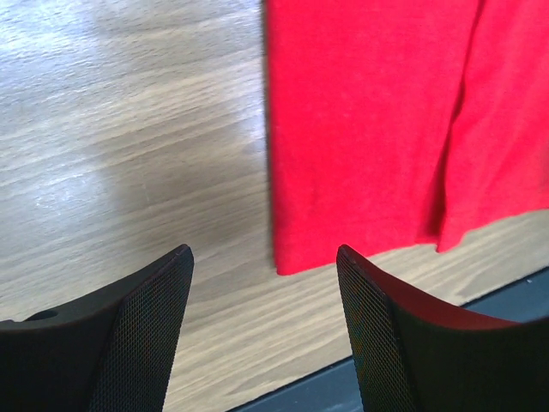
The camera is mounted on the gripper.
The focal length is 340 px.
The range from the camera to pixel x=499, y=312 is 29.5 centimeters.
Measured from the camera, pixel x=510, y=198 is 21.7 centimeters away.
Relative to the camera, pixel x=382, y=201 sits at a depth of 19.0 centimeters.
